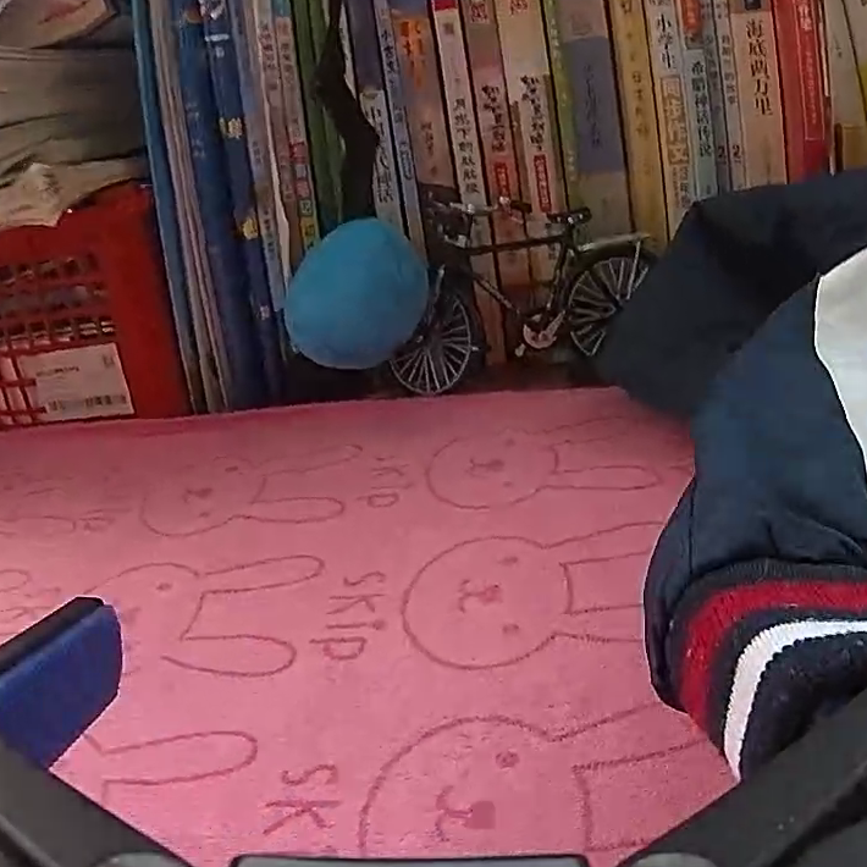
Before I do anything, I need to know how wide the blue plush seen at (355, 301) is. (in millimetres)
About 75 mm, judging by the image.

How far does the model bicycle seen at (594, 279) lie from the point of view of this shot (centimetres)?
Close to 48.3 cm.

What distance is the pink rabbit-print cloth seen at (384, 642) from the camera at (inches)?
I'd estimate 11.7 in.

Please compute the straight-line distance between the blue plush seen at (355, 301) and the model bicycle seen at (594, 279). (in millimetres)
I get 132 mm.

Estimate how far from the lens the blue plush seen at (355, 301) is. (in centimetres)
It's roughly 44.6 cm from the lens.

